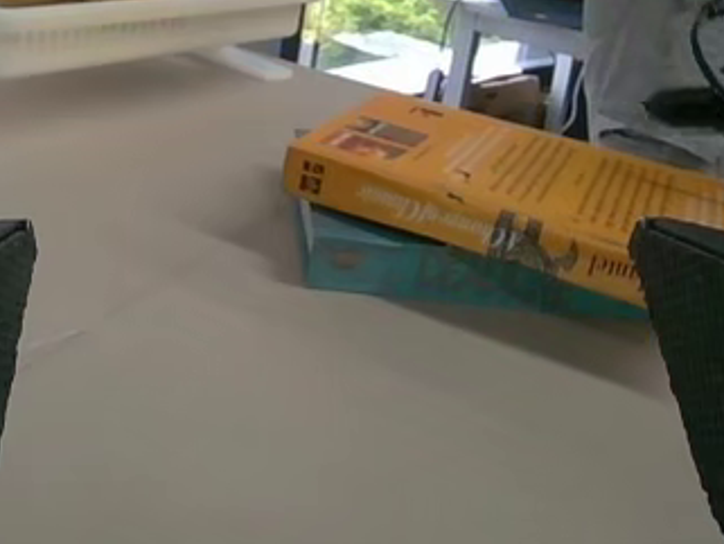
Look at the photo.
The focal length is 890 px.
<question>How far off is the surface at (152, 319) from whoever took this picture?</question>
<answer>Close to 39.5 centimeters.</answer>
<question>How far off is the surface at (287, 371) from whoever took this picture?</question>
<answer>Close to 38.1 centimeters.</answer>
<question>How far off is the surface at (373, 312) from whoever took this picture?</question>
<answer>Close to 43.8 centimeters.</answer>
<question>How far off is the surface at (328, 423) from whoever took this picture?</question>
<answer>Close to 35.5 centimeters.</answer>
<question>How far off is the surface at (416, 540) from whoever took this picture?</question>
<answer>Close to 31.0 centimeters.</answer>
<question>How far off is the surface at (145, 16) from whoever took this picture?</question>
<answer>Close to 61.1 centimeters.</answer>
